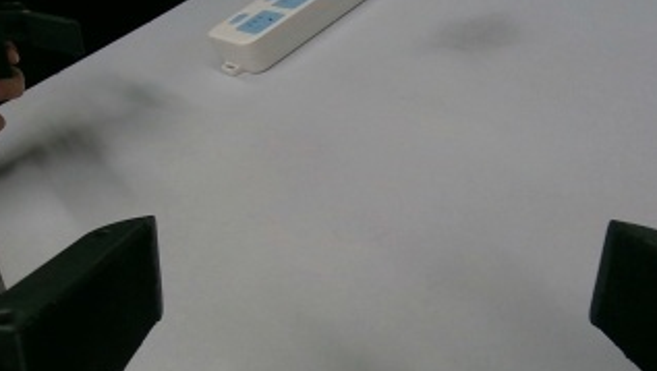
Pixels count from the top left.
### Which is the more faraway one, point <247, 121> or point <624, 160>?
Point <247, 121>

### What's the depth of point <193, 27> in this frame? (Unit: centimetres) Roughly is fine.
50 cm

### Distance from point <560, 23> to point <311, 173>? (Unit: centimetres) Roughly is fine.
19 cm

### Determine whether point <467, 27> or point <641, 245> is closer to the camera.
Point <641, 245>

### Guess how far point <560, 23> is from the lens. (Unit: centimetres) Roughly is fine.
29 cm

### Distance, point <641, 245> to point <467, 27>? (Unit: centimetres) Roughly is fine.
29 cm

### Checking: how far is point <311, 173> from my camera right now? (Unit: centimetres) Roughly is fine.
27 cm

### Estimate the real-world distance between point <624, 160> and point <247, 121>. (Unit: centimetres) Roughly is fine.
23 cm

